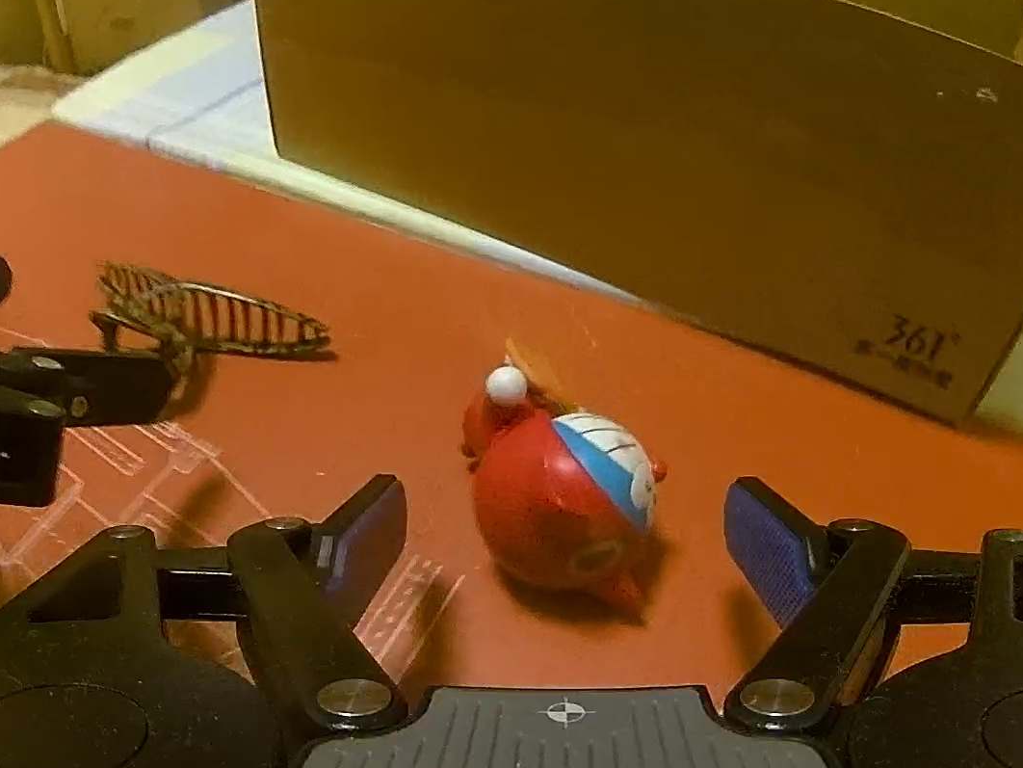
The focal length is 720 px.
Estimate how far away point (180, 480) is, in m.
0.193
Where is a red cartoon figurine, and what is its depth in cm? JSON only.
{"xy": [563, 483], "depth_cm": 15.5}
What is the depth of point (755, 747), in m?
0.051
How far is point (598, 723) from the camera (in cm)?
5.5
